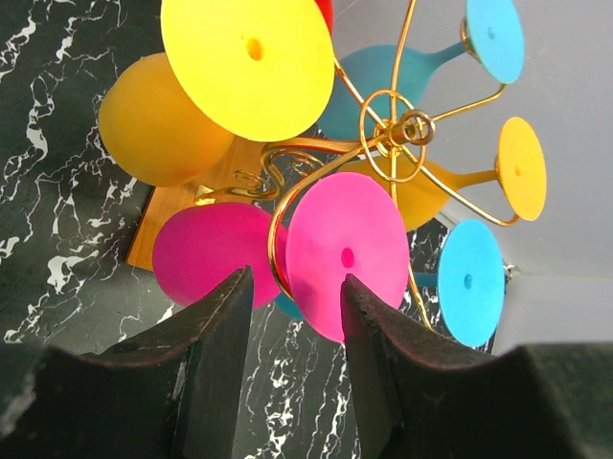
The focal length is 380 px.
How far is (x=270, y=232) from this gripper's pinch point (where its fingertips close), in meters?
0.021

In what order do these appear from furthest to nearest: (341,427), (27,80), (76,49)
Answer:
1. (341,427)
2. (76,49)
3. (27,80)

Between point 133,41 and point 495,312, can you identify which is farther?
point 133,41

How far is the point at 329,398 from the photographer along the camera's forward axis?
583mm

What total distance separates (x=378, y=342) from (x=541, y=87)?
1.621ft

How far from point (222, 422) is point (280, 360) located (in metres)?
0.460

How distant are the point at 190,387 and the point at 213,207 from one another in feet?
0.602

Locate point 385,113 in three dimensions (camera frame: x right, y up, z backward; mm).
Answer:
(56, 78, -246)

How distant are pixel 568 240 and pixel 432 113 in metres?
0.425

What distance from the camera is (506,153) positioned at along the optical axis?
0.256m

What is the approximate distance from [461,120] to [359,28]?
0.652ft

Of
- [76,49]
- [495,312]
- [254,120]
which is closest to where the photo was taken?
[254,120]

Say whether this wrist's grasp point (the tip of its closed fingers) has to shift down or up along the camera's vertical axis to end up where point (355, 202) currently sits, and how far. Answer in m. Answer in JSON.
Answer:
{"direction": "up", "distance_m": 0.032}

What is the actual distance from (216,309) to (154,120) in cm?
14.5

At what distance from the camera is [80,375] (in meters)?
0.041

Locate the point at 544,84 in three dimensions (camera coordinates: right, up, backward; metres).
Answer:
(0.289, 0.174, -0.437)

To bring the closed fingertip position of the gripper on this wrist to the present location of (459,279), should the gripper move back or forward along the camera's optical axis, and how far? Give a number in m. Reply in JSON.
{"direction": "forward", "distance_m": 0.067}

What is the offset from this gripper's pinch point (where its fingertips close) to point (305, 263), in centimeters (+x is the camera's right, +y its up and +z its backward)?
(0.4, 0.6, -0.1)

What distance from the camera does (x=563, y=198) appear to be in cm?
61.4

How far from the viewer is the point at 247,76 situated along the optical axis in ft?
0.474

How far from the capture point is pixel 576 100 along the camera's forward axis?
17.47 inches

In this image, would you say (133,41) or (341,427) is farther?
(341,427)

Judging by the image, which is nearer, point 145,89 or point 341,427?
point 145,89

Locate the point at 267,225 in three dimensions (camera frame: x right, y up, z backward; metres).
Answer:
(-0.019, 0.004, -0.226)

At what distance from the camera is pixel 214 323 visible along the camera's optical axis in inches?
3.60

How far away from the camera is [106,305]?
41.7cm

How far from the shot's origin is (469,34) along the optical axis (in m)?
0.242
